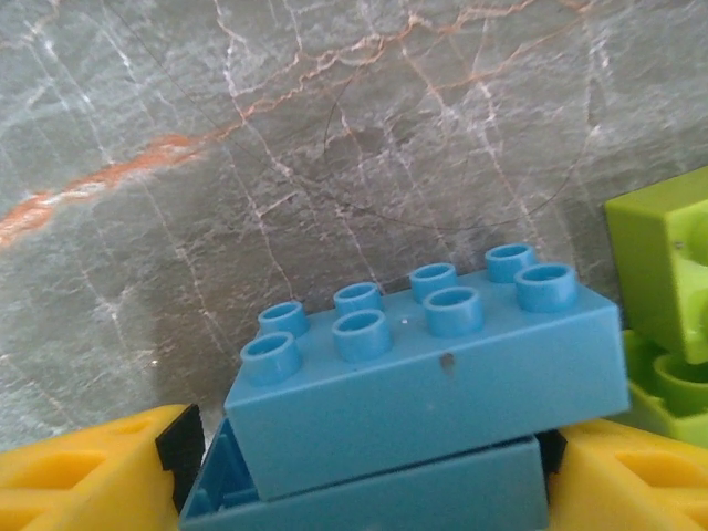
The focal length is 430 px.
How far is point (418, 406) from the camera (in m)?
0.069
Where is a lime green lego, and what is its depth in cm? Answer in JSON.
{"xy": [657, 221], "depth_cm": 7.8}
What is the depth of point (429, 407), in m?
0.069
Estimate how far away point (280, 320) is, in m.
0.085
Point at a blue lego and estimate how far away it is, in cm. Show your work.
Location: (456, 364)
Opposite edges: (226, 414), (618, 314)
Size in the image = √((618 - 226)² + (414 - 314)²) = 405 px
Physical size ≈ 6.3 cm
Depth = focal length · physical size / size in the image = 430 · 6.3 / 405 = 6.7 cm
